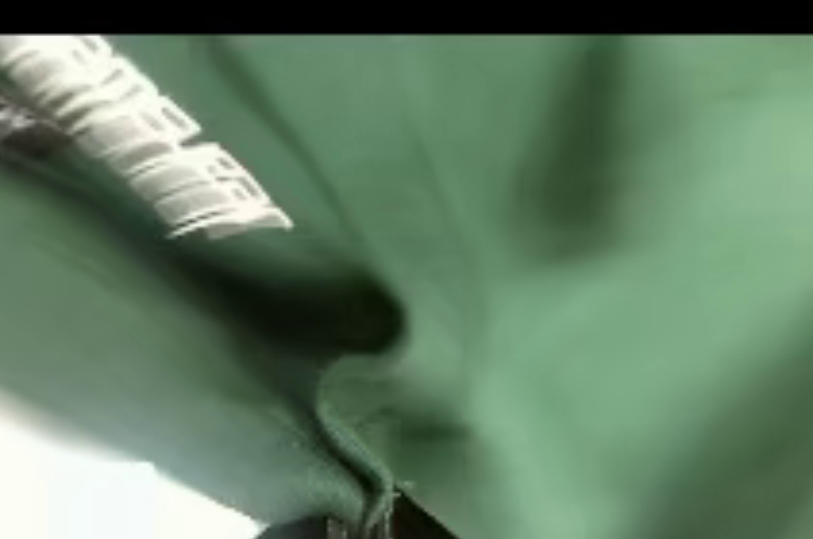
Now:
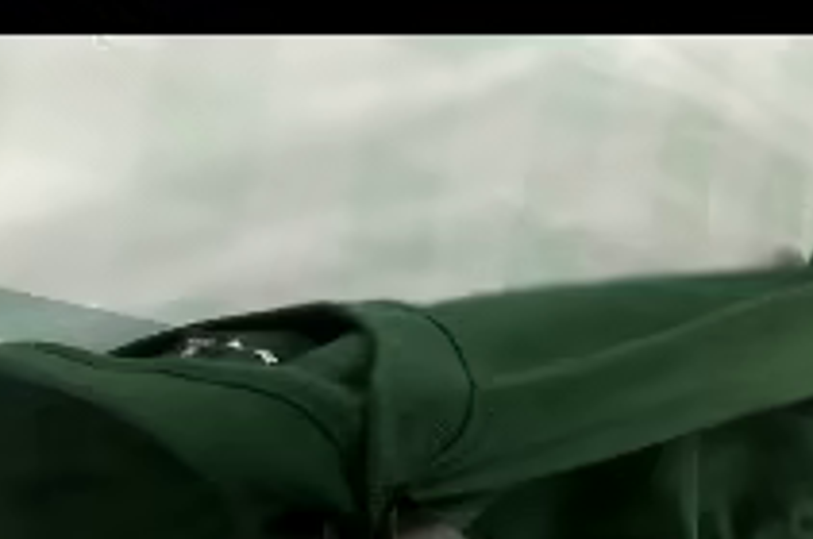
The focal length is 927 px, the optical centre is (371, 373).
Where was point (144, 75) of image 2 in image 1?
out of view
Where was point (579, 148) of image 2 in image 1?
out of view
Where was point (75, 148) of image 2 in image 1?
out of view
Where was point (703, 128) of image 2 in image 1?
out of view
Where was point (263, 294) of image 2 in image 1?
out of view
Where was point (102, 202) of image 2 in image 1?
out of view
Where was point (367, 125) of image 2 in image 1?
out of view
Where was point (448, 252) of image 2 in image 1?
out of view
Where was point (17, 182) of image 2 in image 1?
out of view
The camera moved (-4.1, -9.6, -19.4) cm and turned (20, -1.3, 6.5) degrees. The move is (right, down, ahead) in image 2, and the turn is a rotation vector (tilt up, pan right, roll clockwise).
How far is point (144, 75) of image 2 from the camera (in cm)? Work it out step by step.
In image 1: out of view, so can't triangulate
Depth ≈ 28.1 cm
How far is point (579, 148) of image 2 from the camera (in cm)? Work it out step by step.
In image 1: out of view, so can't triangulate
Depth ≈ 38.8 cm
